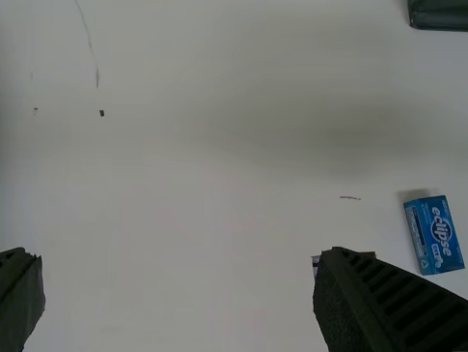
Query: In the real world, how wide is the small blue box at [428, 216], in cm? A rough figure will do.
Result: 4 centimeters
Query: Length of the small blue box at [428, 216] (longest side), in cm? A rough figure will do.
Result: 7 centimeters
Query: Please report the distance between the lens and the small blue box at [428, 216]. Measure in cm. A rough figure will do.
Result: 37 centimeters
